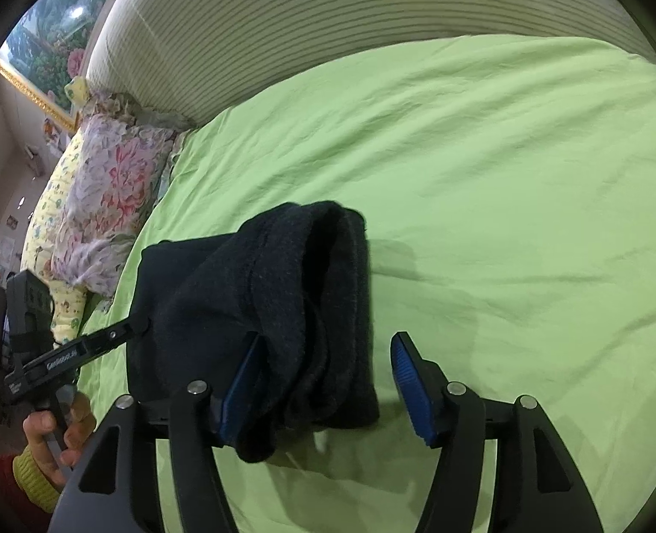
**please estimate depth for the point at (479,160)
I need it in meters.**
Close to 0.149 m.

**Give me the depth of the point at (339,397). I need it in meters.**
Somewhere near 0.103 m.

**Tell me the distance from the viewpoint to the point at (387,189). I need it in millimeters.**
Around 180 mm.

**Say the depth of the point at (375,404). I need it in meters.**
I'd say 0.125 m.

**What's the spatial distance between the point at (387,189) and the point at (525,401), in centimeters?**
Estimated: 15.8 cm.

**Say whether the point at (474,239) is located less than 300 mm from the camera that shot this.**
yes

